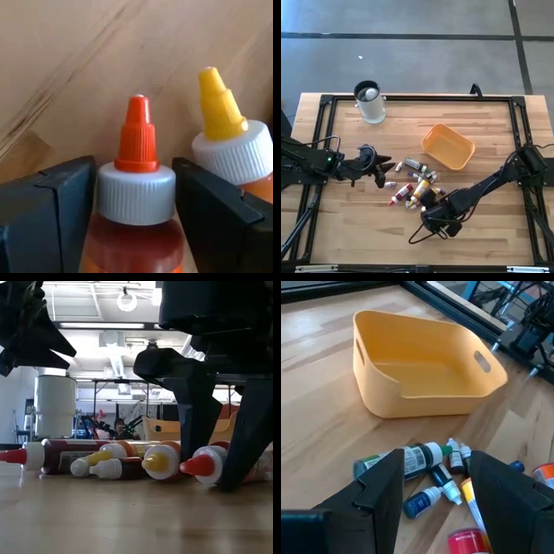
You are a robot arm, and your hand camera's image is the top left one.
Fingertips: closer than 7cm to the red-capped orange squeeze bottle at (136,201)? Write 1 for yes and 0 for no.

1

